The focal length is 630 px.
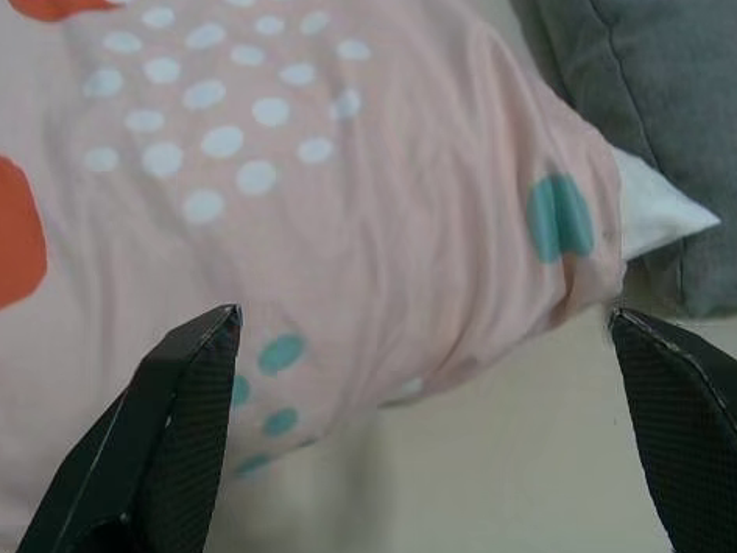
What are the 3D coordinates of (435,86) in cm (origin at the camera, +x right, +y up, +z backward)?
(2.8, 7.9, -25.7)

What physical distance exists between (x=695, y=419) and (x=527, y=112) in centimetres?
19.6

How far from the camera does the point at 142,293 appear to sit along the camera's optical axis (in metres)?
0.220

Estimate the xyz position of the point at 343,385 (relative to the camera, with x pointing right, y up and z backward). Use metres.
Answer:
(-0.010, -0.043, -0.251)

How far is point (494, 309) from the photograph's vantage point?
10.09 inches

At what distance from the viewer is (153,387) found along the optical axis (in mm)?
82

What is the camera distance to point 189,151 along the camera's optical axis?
9.14 inches

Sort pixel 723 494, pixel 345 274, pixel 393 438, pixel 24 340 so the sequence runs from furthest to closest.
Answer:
pixel 393 438
pixel 345 274
pixel 24 340
pixel 723 494

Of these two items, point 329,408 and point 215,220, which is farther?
point 329,408

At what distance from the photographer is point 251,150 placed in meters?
0.236

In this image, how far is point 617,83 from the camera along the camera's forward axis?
0.355m

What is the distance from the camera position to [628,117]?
1.137 feet

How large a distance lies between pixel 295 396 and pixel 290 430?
1.7 centimetres

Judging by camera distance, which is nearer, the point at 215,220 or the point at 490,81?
the point at 215,220

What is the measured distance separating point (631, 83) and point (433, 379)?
208 mm

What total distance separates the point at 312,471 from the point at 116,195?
0.523 ft

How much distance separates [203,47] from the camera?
0.250 m

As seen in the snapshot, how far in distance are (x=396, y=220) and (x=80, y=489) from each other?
18.4 cm

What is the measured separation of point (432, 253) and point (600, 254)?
0.224ft

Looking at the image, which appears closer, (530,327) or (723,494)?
(723,494)

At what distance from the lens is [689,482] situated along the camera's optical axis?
0.087 m

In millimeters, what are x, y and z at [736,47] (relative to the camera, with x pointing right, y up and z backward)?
(202, 126, -336)

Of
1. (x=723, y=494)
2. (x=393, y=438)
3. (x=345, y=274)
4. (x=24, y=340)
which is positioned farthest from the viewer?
(x=393, y=438)
